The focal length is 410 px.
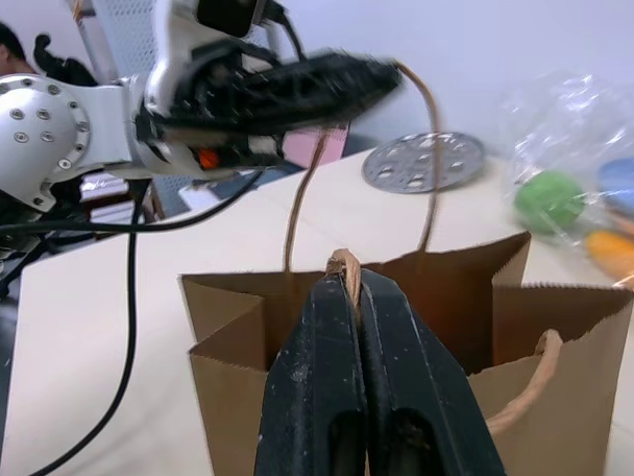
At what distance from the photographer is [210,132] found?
18.4 cm

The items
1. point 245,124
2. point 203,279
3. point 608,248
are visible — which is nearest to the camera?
point 245,124

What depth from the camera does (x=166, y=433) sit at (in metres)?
0.311

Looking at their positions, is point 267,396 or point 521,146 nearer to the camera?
point 267,396

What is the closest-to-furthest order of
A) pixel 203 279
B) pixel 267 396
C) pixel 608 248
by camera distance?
pixel 267 396 < pixel 203 279 < pixel 608 248

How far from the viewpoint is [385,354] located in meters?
0.065

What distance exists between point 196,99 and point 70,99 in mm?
93

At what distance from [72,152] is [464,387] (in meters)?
0.243

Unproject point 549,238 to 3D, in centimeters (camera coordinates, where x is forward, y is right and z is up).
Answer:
(48.6, 27.4, -0.1)

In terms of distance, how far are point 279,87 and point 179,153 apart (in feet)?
0.237

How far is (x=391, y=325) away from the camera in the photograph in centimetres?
7.2

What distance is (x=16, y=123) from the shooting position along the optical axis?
0.212 meters

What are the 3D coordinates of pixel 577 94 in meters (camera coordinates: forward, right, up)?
(0.555, 0.350, 0.193)

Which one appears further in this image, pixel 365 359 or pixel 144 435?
pixel 144 435

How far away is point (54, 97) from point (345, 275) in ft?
0.704

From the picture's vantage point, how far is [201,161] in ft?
0.712

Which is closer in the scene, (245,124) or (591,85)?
(245,124)

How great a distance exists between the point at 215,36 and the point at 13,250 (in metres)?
0.169

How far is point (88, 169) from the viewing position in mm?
238

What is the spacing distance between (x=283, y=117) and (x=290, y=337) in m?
0.116

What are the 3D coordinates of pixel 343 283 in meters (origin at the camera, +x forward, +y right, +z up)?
(0.090, 0.006, -0.010)

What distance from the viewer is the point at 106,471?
0.292 meters

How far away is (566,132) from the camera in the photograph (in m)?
0.557
